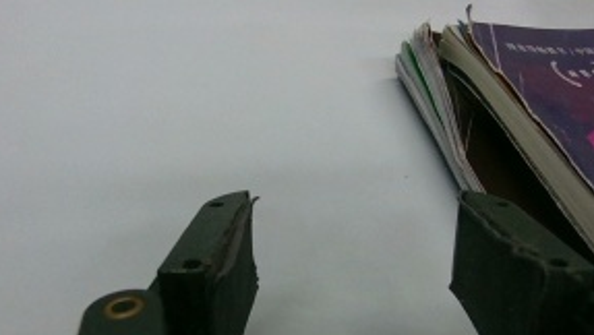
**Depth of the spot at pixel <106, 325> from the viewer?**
6.2 cm.

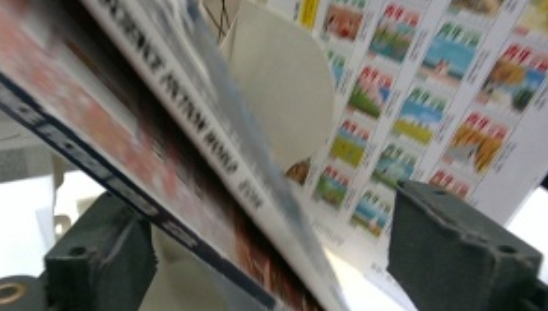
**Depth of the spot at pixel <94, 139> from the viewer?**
8.0 cm.

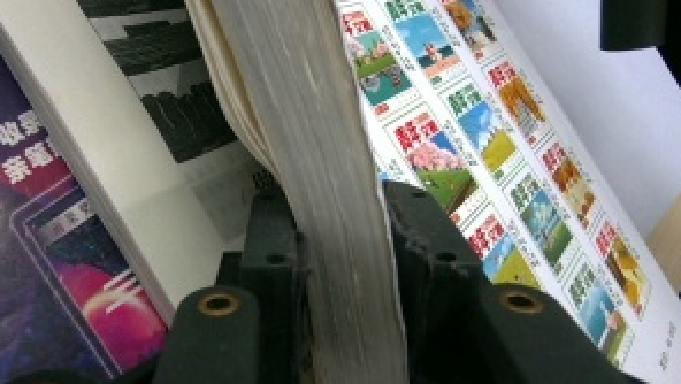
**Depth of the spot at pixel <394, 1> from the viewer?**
19.9 cm.

